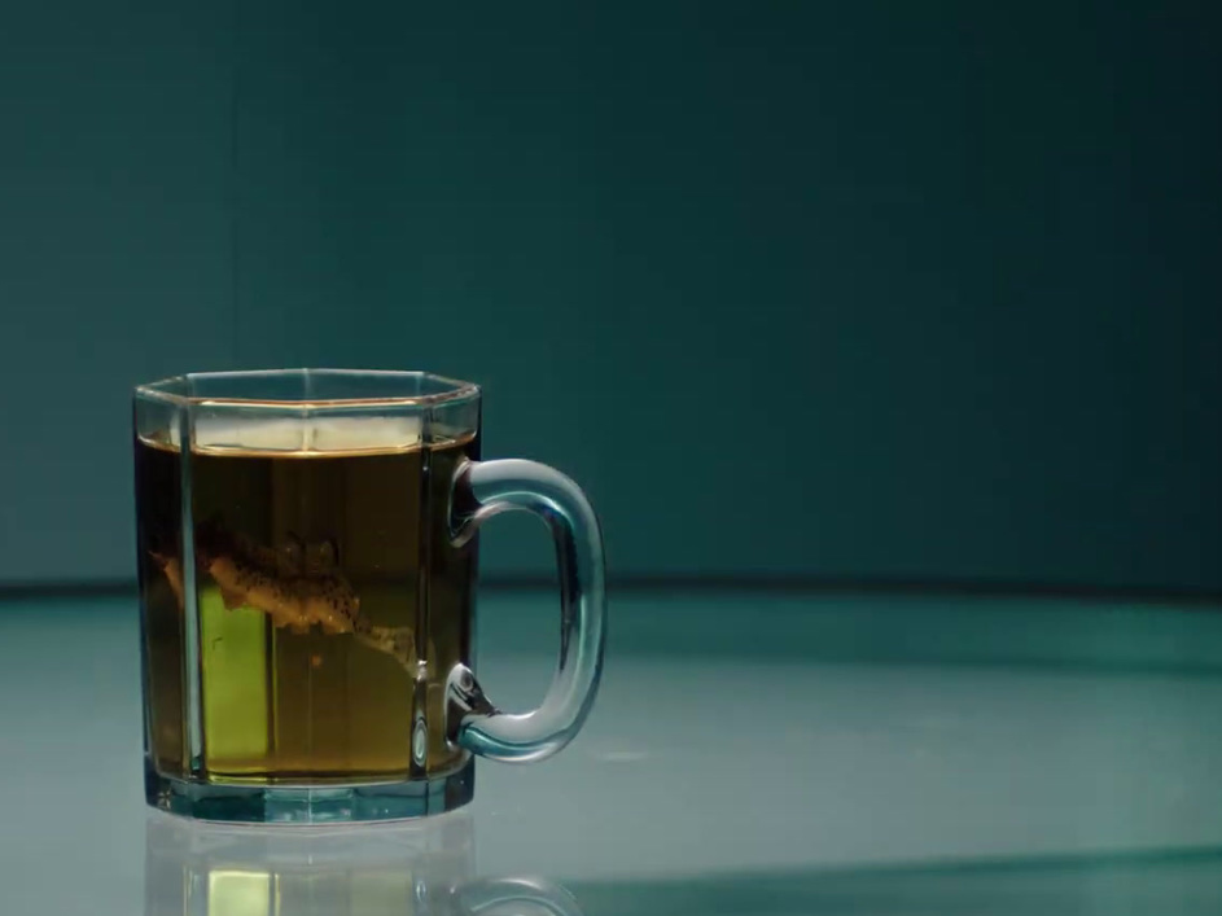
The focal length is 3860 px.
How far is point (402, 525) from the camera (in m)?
0.83
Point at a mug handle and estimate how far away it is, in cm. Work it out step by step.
Position in the image: (577, 610)
Edges: (531, 762), (537, 463)
Apparent size = √((537 - 531)² + (762 - 463)²) = 299 px
Actual size ≈ 6.5 cm
Distance = focal length · actual size / apparent size = 3860 · 6.5 / 299 = 83.9 cm
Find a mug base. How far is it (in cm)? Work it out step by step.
Position in the image: (311, 801)
Edges: (149, 801), (473, 793)
Apparent size = √((473 - 149)² + (801 - 793)²) = 324 px
Actual size ≈ 6.9 cm
Distance = focal length · actual size / apparent size = 3860 · 6.9 / 324 = 82.2 cm
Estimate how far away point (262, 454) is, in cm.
81.6
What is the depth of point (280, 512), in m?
0.82
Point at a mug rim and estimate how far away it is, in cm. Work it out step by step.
Position in the image: (369, 400)
Edges: (132, 389), (481, 389)
Apparent size = 481 - 132 = 349 px
Actual size ≈ 7.9 cm
Distance = focal length · actual size / apparent size = 3860 · 7.9 / 349 = 87.4 cm
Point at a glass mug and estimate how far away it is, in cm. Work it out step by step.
Position in the image: (336, 594)
Edges: (257, 373), (411, 814)
Apparent size = √((411 - 257)² + (814 - 373)²) = 467 px
Actual size ≈ 10.0 cm
Distance = focal length · actual size / apparent size = 3860 · 10.0 / 467 = 82.7 cm
